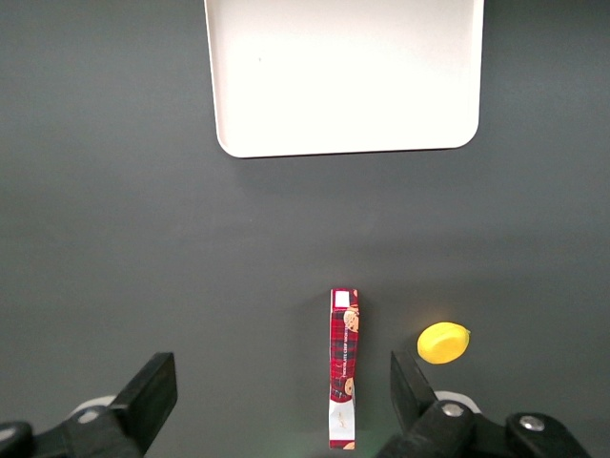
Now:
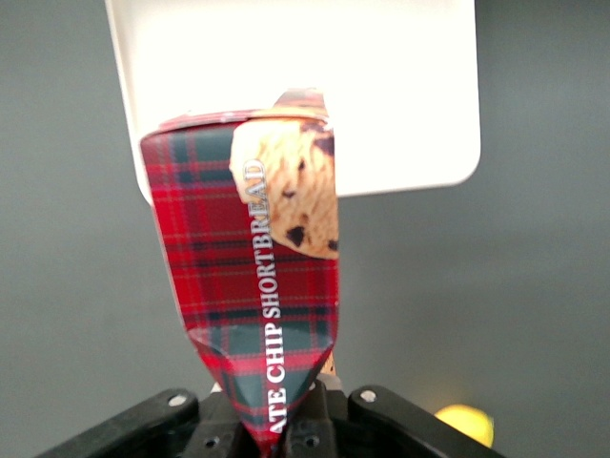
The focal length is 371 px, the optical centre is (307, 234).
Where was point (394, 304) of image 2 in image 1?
[403, 241]
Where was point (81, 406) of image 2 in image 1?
[157, 307]
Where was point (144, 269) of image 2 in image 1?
[215, 203]
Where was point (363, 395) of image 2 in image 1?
on the gripper
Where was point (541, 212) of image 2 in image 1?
[518, 177]
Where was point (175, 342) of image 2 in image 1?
[235, 261]
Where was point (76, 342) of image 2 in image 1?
[158, 256]
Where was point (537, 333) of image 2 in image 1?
[507, 269]
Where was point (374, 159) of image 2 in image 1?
[397, 129]
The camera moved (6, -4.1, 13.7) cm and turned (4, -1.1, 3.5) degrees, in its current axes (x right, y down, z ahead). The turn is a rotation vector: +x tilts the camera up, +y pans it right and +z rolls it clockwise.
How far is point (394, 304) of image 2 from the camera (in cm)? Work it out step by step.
In image 1: (403, 241)
Lens distortion: small
Without the rotation = (403, 241) rotated by (-4, 1.1, -3.5) degrees = (412, 261)
Shift in y = 261 − 304 = -43 px
Pixels from centre = 261 − 234 = 27 px
Depth = (focal length × move down − pixels from centre × move ahead) / shift = (371 × (-4.1) − 27 × 13.7) / (-43) = (-1521.1 − 369.9) / (-43) = -1891 / (-43) = 44.0 cm
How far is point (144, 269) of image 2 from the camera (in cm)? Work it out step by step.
In image 1: (215, 203)
Lens distortion: small
Without the rotation = (215, 203) rotated by (-4, 1.1, -3.5) degrees = (222, 234)
Shift in x = 222 − 144 = 78 px
Pixels from centre = 222 − 307 = -85 px
Depth = (focal length × move right − pixels from centre × move ahead) / shift = (371 × 6 − (-85) × 13.7) / 78 = (2226 − (-1164.5)) / 78 = 3390.5 / 78 = 43.5 cm
